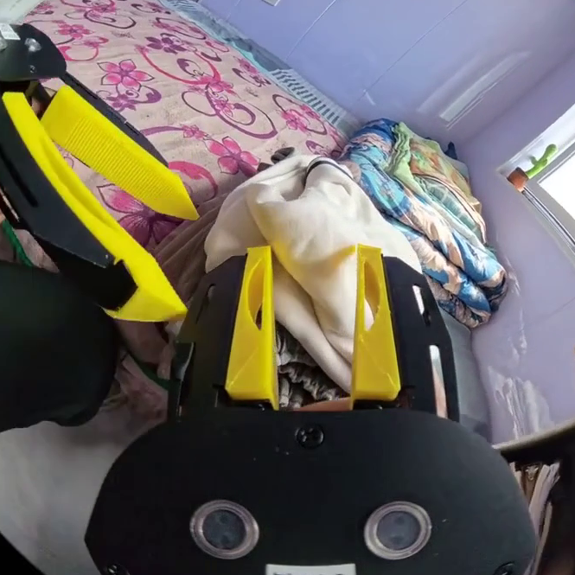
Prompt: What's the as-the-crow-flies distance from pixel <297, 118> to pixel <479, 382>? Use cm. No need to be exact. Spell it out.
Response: One hundred fifteen centimetres.

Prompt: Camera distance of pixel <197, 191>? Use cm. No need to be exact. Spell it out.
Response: Thirty-eight centimetres.

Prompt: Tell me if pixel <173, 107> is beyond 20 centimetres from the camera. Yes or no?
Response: Yes.

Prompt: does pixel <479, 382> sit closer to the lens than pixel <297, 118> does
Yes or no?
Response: Yes.

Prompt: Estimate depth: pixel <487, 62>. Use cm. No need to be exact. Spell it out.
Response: Eighty centimetres.

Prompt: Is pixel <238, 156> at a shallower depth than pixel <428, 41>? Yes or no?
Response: Yes.

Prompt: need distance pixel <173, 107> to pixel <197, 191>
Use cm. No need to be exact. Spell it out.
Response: Twenty-five centimetres.

